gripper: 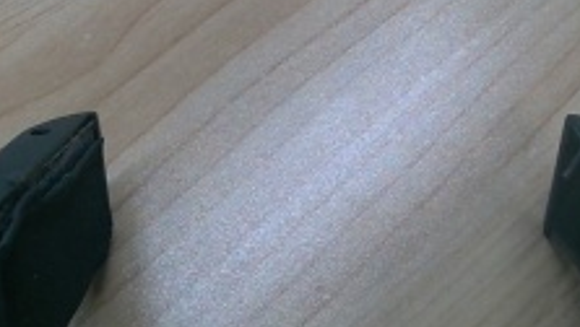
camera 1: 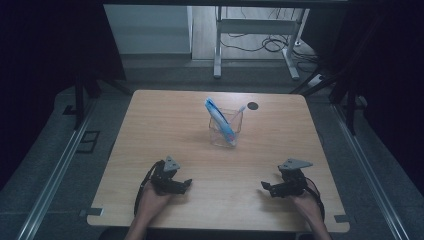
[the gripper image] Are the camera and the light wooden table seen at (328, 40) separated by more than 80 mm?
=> yep
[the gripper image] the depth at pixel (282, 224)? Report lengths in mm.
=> 106
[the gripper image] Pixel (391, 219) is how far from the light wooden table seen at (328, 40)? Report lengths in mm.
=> 42
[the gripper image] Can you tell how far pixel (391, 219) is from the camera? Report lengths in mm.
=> 107
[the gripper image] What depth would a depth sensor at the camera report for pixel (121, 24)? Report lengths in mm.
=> 123
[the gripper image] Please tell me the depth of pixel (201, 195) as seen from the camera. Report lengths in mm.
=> 108
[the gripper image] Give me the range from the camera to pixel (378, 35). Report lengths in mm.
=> 124
